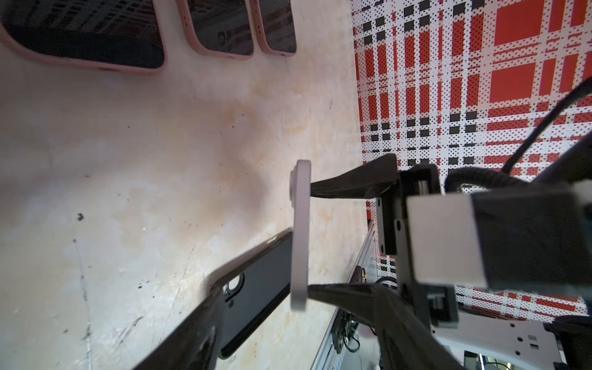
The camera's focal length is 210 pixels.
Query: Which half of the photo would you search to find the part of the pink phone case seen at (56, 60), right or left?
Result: left
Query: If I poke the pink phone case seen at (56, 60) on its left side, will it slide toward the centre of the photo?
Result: yes
